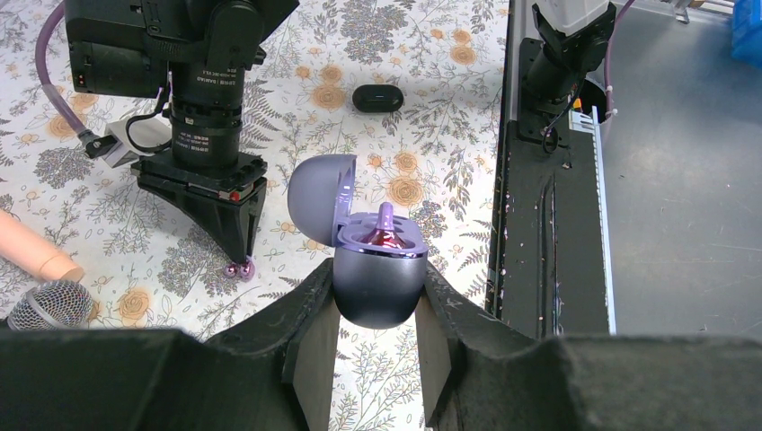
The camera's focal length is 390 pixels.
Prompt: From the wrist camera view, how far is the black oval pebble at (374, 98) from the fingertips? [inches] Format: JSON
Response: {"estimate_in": 15.3}

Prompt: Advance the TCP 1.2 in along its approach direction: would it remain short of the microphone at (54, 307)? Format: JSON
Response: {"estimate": true}

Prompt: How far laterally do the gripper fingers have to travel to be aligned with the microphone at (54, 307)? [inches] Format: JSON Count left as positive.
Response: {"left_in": 10.9}

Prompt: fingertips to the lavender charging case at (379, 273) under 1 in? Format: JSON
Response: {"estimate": false}

